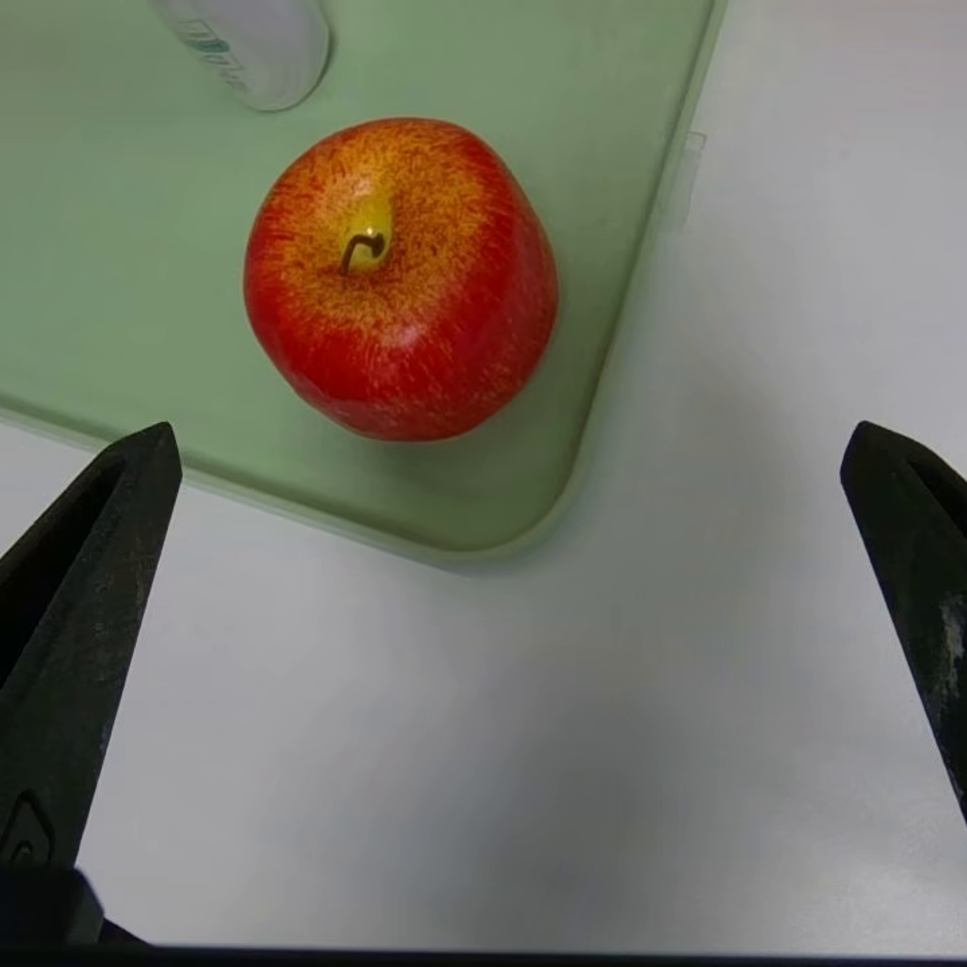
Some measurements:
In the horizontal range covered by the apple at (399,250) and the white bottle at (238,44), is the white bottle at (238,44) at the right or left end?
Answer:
left
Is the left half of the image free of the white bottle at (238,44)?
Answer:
no
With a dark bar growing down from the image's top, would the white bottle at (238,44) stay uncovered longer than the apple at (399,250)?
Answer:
no
